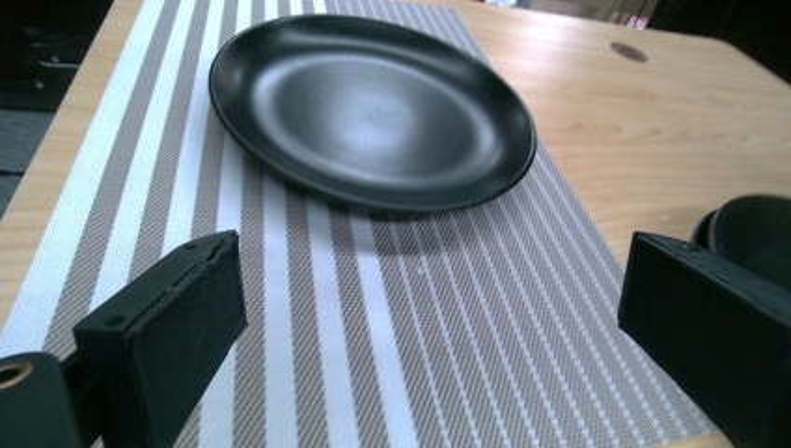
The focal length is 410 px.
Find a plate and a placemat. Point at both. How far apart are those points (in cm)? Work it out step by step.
Plate: pixel (370, 111), depth ≈ 29.3 cm
Placemat: pixel (431, 336), depth ≈ 18.9 cm
Gap in the image plane ≈ 13.9 cm
Depth gap = 29.3 − 18.9 = 10.4 cm
Total distance = √(gap in the image plane² + depth gap²) = √(13.9² + 10.4²) = 17.4 cm
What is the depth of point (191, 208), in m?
0.206
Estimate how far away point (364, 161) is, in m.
0.257
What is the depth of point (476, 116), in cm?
30.8
